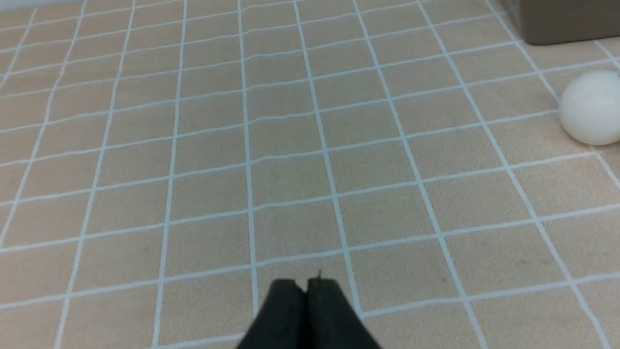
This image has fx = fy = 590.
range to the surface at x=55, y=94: 44.0 cm
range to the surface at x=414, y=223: 30.5 cm
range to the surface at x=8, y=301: 29.9 cm
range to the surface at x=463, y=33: 43.0 cm
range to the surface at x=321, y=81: 40.9 cm
